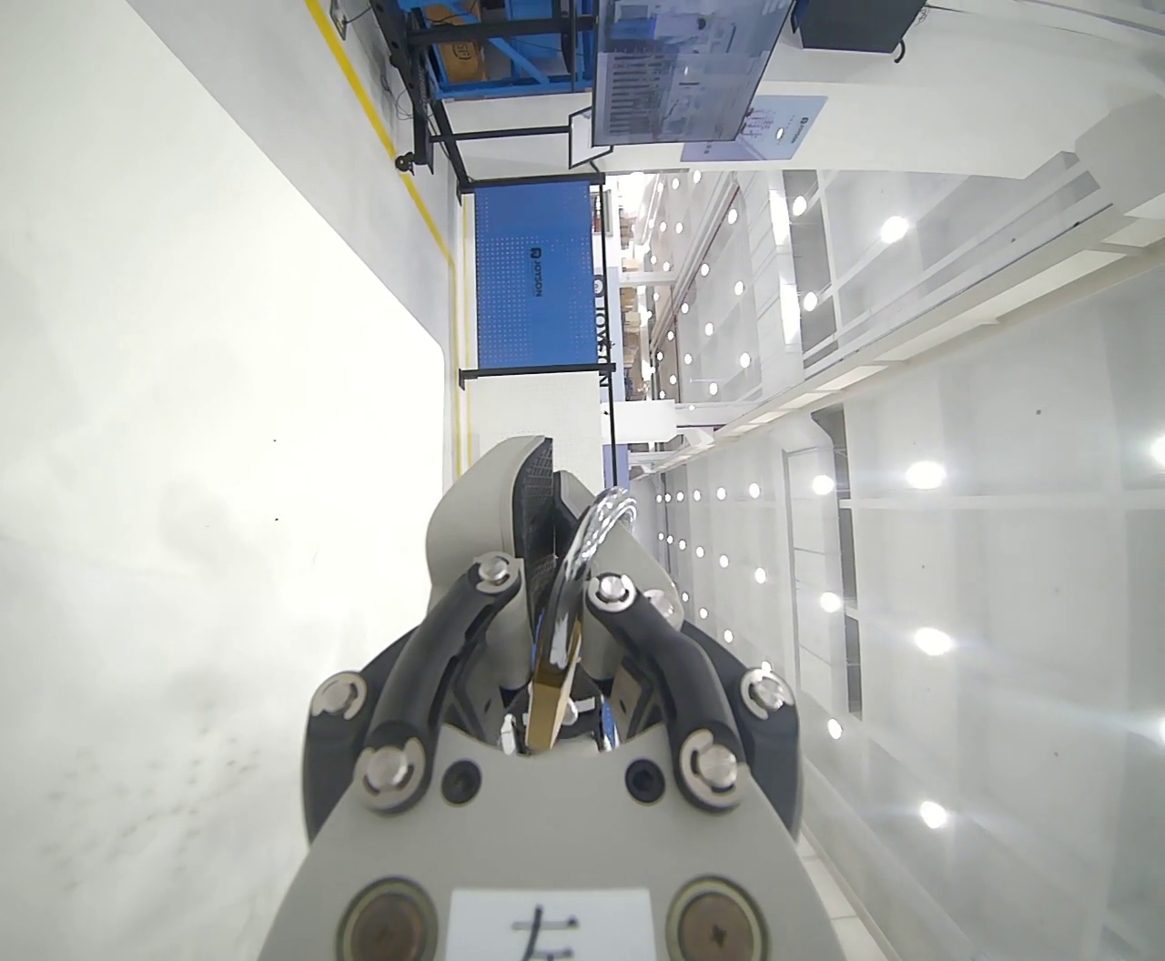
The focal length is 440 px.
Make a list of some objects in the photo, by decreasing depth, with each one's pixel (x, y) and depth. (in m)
1. blue pegboard panel: [535, 270]; 3.343 m
2. blue wall poster: [774, 127]; 2.914 m
3. blue metal rack: [563, 62]; 2.378 m
4. large display screen: [668, 71]; 1.969 m

